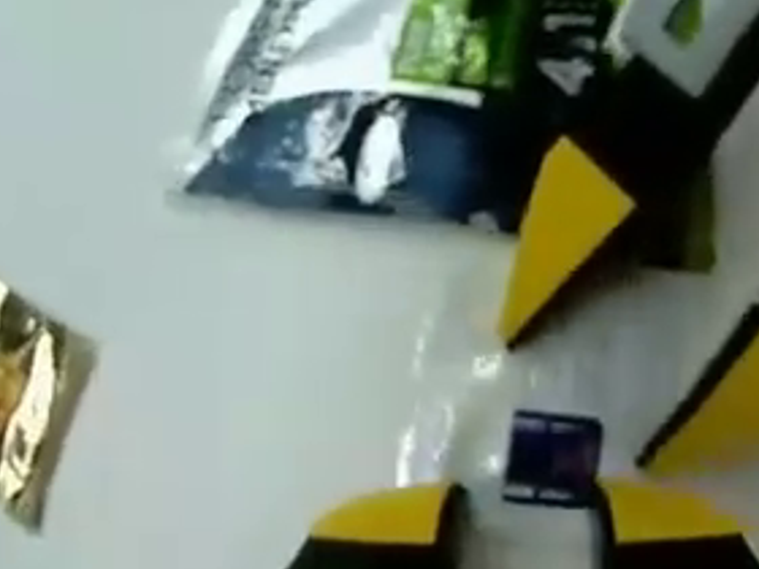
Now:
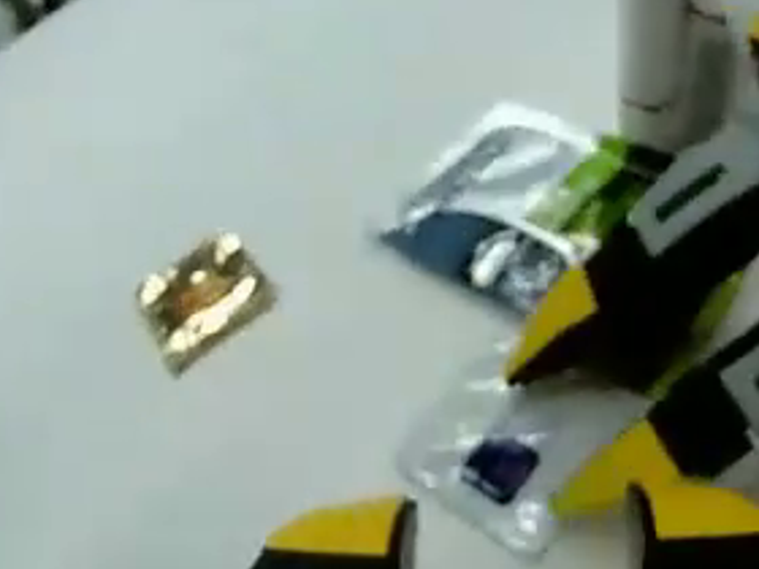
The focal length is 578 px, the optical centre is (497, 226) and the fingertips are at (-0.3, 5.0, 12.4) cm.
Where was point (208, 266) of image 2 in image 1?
out of view
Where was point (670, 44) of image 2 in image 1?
out of view
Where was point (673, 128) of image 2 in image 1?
out of view
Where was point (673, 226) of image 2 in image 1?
[709, 43]
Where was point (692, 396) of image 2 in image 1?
out of view
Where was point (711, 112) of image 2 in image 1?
out of view
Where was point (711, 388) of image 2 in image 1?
out of view
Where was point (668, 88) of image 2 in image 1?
out of view
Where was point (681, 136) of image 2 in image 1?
out of view
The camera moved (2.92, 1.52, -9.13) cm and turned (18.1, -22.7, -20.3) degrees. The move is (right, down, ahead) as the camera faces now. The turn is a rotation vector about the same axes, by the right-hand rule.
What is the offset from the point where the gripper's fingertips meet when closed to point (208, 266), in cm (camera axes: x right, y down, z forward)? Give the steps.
Match in image 1: out of view, so can't triangulate
Estimated depth ≈ 26.5 cm
Right of the camera ≈ -14.5 cm
Down from the camera ≈ 2.0 cm
From the fingertips = (right, down, depth) - fingertips = (-14.5, 2.0, 26.5) - (-0.3, 5.0, 12.4) = (-14.2, -3.0, 14.1) cm
Would the fingertips close on that exact spot? no
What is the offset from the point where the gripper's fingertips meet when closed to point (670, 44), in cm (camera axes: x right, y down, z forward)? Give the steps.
Match in image 1: out of view, so can't triangulate
Estimated depth ≈ 23.4 cm
Right of the camera ≈ 7.5 cm
Down from the camera ≈ -7.9 cm
From the fingertips = (right, down, depth) - fingertips = (7.5, -7.9, 23.4) - (-0.3, 5.0, 12.4) = (7.8, -12.9, 11.0) cm
Would the fingertips close on that exact spot? no
